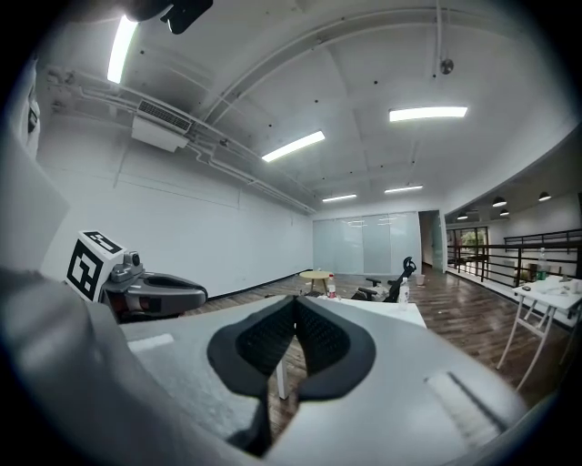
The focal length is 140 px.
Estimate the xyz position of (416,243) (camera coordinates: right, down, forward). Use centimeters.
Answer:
(440.1, 45.9, 395.5)

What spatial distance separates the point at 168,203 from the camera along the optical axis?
1.983 metres

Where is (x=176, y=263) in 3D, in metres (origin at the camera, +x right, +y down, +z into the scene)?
(-2.176, 0.606, 2.041)

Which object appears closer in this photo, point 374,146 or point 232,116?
point 232,116

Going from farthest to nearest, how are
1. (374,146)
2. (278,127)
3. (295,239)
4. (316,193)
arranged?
1. (316,193)
2. (295,239)
3. (374,146)
4. (278,127)

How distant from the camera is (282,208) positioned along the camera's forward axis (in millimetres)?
4670

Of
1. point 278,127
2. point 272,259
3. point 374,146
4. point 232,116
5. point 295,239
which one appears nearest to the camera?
point 232,116

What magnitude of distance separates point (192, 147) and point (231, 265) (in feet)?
8.354

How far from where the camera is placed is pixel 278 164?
402.6 cm

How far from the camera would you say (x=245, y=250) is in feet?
11.061

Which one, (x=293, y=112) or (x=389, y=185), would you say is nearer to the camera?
(x=293, y=112)

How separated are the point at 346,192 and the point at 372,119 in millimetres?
3423

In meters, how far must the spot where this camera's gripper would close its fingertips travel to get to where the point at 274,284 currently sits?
4.188

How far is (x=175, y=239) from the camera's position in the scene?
207.1cm

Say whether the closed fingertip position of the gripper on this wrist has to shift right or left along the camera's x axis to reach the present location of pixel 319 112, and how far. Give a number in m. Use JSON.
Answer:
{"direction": "right", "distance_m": 0.485}

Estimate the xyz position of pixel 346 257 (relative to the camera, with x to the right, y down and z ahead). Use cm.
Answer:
(210.9, 106.4, 526.2)

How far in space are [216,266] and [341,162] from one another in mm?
4416

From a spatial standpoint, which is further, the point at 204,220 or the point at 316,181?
the point at 316,181

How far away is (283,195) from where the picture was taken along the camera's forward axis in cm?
388.9

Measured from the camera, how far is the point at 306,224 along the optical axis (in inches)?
231.16

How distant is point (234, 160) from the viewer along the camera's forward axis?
9.618 ft

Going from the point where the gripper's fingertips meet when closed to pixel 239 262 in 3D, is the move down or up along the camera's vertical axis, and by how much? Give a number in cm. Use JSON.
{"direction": "down", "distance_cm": 73.1}

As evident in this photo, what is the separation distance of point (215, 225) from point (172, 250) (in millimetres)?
1021

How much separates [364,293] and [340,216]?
4.326m

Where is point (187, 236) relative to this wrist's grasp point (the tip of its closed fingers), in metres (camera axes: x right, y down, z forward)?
(-2.064, 0.053, 2.159)

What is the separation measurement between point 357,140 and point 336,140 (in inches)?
21.53

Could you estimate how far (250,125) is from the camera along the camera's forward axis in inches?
92.53
